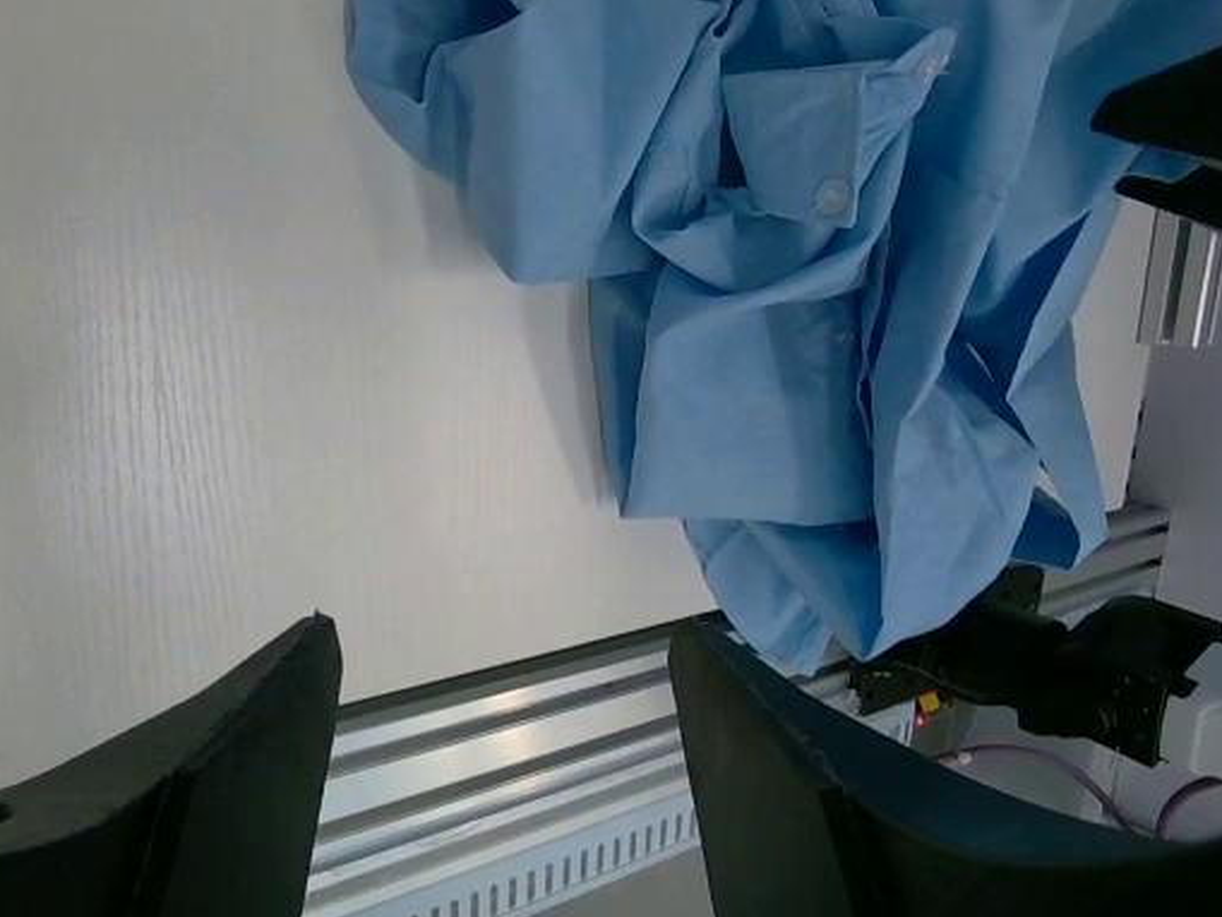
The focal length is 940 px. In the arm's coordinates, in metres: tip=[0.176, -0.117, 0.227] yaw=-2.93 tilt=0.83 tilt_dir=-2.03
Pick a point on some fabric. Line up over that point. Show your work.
Fabric: pixel (822, 174)
Going straight down, the gripper lands at: (164, 427)
Gap right in the image: about 0.195 m
Gap up in the image: about 0.087 m
Image right, in the arm's axes = (cos(yaw), sin(yaw)) = (cos(-2.93), sin(-2.93)) = (-0.978, -0.210)
Image up, in the arm's axes = (-sin(yaw), cos(yaw)) = (0.210, -0.978)
Move = gap right * image right + gap up * image up = 0.195 * (-0.978, -0.210) + 0.087 * (0.210, -0.978) = (-0.172, -0.126) m
Target = tip + move = (0.176, -0.117) + (-0.172, -0.126) = (0.004, -0.243) m
Distance to move = sqrt((-0.172)^2 + (-0.126)^2) = 0.213 m
Lined up already (within 0.02 m)? 0.213 >= 0.02, so no
